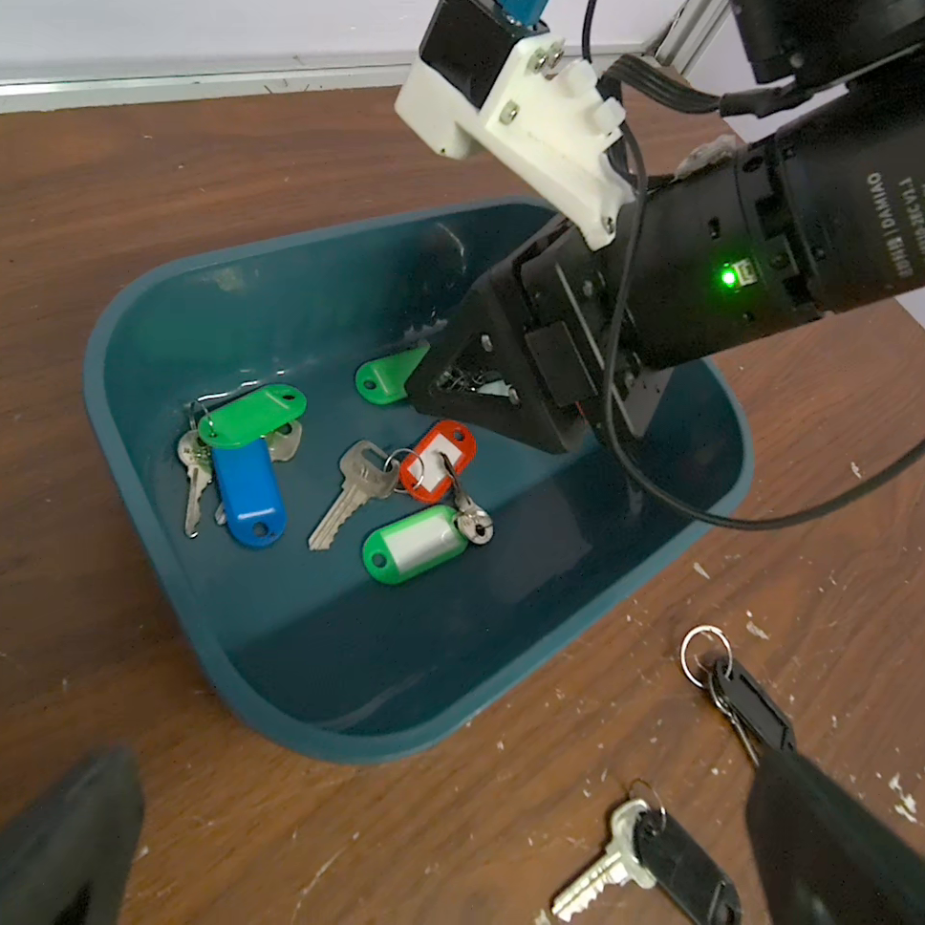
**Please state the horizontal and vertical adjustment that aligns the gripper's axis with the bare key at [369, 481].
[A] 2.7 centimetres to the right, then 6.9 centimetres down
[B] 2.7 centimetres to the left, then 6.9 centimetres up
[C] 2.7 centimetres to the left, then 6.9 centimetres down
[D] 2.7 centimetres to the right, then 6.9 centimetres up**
[C] 2.7 centimetres to the left, then 6.9 centimetres down

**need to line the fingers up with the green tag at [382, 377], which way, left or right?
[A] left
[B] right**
[A] left

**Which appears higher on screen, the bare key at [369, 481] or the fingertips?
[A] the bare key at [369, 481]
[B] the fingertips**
[A] the bare key at [369, 481]

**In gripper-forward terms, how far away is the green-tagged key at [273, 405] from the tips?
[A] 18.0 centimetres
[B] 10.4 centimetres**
[A] 18.0 centimetres

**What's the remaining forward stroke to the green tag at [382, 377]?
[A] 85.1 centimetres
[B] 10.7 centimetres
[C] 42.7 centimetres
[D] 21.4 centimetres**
[D] 21.4 centimetres

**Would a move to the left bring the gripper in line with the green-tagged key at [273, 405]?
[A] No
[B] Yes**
[B] Yes

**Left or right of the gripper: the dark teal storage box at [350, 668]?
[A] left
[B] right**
[A] left

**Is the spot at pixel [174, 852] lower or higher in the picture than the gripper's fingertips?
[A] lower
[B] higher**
[A] lower

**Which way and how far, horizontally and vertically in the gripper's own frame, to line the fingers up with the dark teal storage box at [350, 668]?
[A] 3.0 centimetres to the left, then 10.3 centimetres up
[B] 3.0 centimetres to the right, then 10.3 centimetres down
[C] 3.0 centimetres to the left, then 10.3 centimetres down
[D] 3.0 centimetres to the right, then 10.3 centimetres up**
[C] 3.0 centimetres to the left, then 10.3 centimetres down

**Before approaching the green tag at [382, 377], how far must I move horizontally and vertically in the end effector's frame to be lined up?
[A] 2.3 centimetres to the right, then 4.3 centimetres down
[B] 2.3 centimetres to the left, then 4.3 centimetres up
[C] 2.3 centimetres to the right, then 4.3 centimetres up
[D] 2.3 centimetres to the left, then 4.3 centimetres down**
[D] 2.3 centimetres to the left, then 4.3 centimetres down

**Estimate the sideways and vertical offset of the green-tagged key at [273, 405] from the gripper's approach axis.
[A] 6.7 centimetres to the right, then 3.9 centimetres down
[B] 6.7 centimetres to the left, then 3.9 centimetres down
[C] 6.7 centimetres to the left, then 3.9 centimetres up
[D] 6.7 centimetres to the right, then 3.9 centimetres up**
[B] 6.7 centimetres to the left, then 3.9 centimetres down

